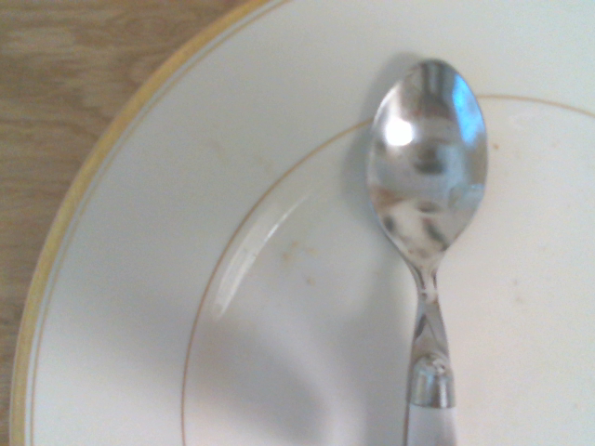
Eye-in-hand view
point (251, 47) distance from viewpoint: 6.6 inches
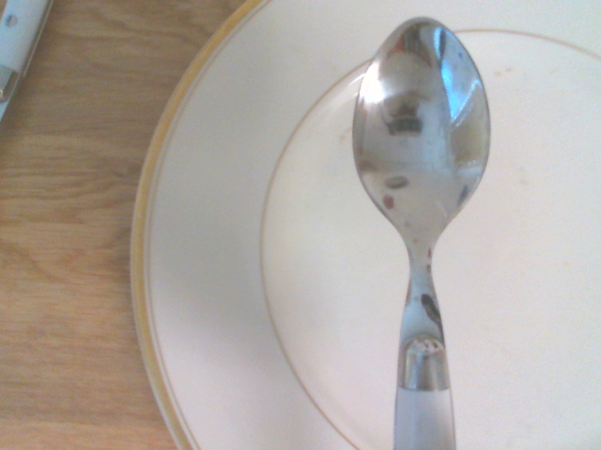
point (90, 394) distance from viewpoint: 8.0 inches
